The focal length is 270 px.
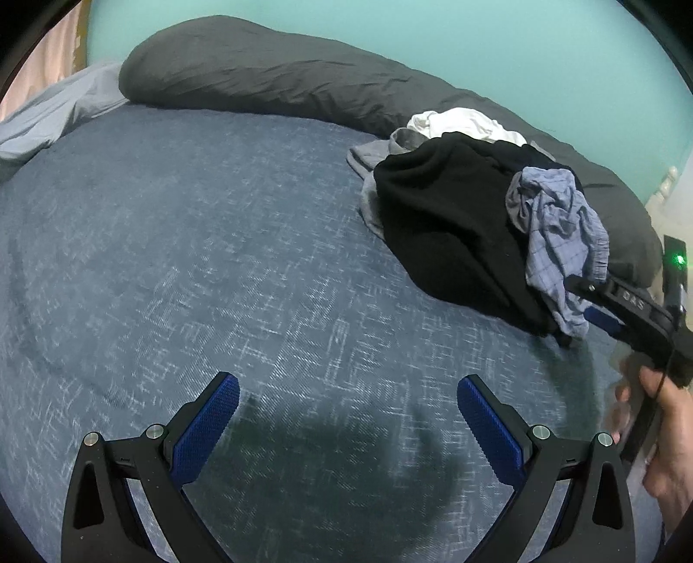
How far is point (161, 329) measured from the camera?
151 millimetres

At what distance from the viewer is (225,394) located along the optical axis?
9.9 centimetres

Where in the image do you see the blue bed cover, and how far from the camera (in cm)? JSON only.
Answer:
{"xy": [195, 238], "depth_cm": 20.7}

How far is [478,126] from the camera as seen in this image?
0.373 metres

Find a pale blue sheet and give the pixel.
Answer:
[52,116]

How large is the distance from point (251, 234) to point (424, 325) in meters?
0.172

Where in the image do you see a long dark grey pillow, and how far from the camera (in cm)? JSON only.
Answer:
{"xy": [259, 73], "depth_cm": 36.1}

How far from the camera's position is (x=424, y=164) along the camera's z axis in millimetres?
246

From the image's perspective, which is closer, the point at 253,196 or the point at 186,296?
the point at 186,296

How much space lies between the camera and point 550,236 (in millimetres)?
223

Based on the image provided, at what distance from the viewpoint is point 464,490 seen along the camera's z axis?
0.137 metres

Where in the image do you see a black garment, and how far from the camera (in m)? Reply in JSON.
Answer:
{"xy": [441, 216], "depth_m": 0.222}

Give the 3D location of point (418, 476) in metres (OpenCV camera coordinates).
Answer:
(0.045, 0.116, 0.139)

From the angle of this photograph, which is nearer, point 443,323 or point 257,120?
point 443,323

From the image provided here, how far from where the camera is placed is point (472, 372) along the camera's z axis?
20.2cm

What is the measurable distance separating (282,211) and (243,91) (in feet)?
1.186

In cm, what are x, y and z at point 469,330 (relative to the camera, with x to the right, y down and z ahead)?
(11.3, 3.2, 22.9)

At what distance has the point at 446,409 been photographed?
0.575 ft

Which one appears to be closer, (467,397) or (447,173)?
(467,397)

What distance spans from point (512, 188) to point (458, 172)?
0.070 metres

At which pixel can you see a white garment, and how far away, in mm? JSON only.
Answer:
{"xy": [463, 123], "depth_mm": 376}

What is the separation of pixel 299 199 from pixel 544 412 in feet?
1.134
